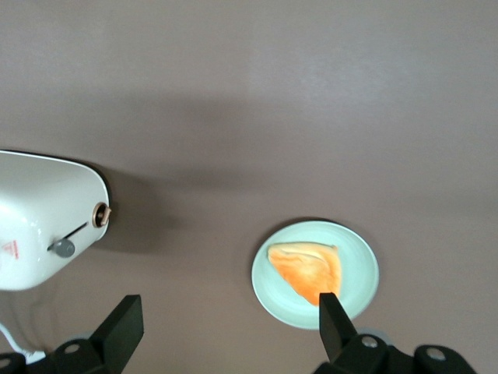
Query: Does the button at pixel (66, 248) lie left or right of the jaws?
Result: Left
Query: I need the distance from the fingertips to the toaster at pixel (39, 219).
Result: 297 millimeters
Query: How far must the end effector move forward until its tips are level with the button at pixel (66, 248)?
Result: 191 millimeters
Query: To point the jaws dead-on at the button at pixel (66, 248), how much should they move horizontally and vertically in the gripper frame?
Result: 211 millimeters left, 43 millimeters down
